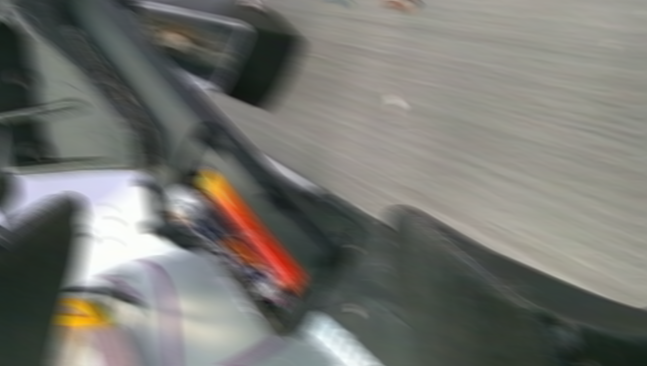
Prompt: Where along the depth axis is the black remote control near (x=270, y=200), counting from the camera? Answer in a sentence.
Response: The camera depth at the black remote control near (x=270, y=200) is 14.4 centimeters.

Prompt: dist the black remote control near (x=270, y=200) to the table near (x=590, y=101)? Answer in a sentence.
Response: The distance from the black remote control near (x=270, y=200) to the table near (x=590, y=101) is 29.1 centimeters.

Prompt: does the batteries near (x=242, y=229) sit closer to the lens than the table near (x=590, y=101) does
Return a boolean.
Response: true

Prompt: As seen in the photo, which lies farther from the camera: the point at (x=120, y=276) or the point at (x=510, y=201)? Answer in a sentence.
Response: Comparing the point at (x=120, y=276) with the point at (x=510, y=201), the object at greater depth is the point at (x=120, y=276).

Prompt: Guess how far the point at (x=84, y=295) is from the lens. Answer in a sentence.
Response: The range from the camera to the point at (x=84, y=295) is 78.2 centimeters.

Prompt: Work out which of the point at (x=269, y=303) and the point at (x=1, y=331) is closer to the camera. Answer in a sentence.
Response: Of the point at (x=269, y=303) and the point at (x=1, y=331), the shallower in depth is the point at (x=1, y=331).

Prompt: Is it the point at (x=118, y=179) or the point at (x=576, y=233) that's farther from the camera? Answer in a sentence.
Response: In terms of distance to the camera, between the point at (x=118, y=179) and the point at (x=576, y=233) the larger belongs to the point at (x=118, y=179).

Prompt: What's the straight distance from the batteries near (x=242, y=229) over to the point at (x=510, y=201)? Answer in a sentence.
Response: As the crow flies, the batteries near (x=242, y=229) to the point at (x=510, y=201) is 29.0 centimeters.

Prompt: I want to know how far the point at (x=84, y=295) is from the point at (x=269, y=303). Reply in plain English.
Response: Straight-line distance, the point at (x=84, y=295) to the point at (x=269, y=303): 73.1 centimeters.

